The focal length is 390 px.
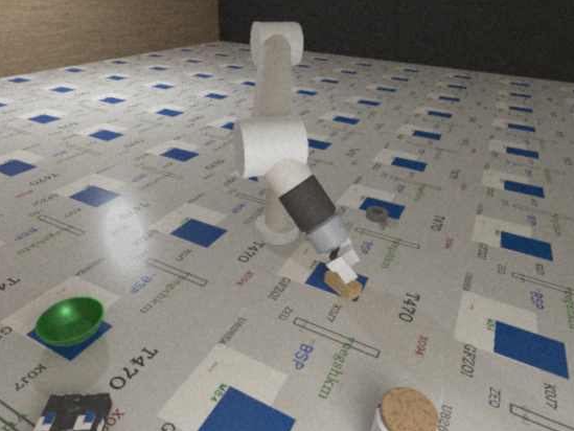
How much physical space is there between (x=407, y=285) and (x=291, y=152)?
18.71 inches

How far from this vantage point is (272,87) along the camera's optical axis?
649 millimetres

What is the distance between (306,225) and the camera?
0.574 m

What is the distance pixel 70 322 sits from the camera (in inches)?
28.71

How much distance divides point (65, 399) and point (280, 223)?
0.564 metres

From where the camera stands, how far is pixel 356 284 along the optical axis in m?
0.827

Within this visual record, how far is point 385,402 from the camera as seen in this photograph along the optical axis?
50.5 centimetres

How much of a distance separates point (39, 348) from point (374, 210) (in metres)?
0.854

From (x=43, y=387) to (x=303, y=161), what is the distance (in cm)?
54.1

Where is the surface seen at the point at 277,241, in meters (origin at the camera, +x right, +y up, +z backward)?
(-0.023, -0.063, -0.970)

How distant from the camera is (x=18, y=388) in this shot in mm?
614

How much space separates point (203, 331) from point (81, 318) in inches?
9.20

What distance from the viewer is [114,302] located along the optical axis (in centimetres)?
78.4

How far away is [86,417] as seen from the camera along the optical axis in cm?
55.1

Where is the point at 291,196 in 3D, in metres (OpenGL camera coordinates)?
(0.006, 0.028, -0.567)

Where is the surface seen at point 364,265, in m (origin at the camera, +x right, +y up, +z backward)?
(0.183, -0.116, -0.927)

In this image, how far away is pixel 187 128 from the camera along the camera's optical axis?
1.704 m
